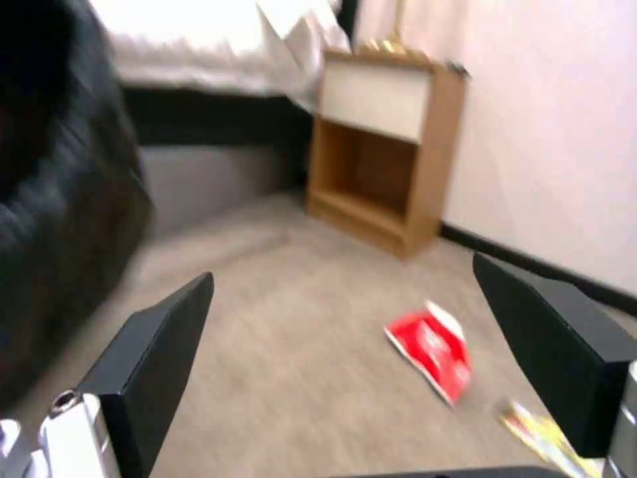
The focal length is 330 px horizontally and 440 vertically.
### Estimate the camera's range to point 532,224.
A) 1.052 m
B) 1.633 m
A

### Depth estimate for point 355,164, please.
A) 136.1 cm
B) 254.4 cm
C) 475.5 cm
A

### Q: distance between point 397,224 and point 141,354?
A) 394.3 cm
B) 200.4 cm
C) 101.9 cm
C

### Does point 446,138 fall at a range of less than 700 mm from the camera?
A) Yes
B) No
B

